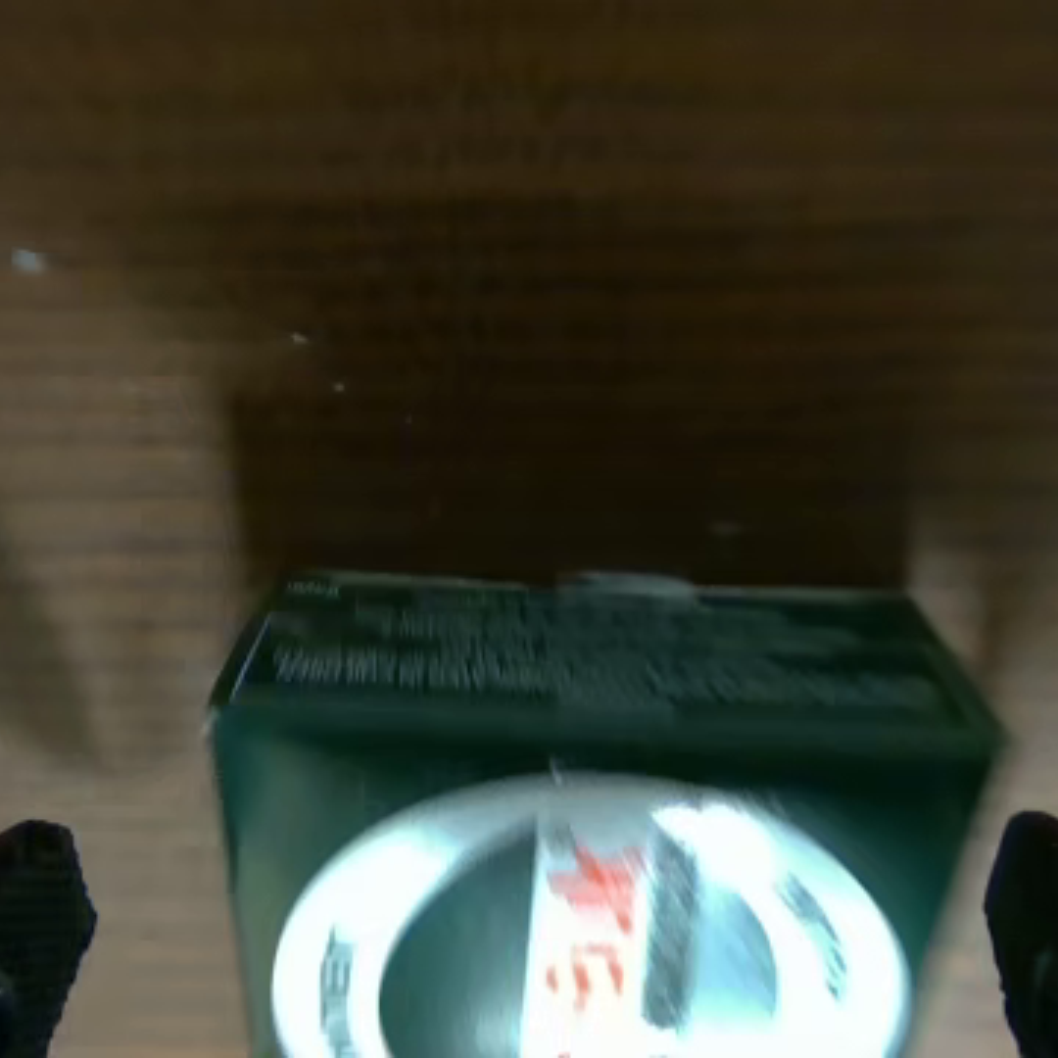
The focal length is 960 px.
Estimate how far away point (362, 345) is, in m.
0.08
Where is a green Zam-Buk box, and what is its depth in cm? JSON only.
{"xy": [601, 792], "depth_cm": 7.3}
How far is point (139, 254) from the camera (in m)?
0.08
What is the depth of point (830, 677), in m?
0.08
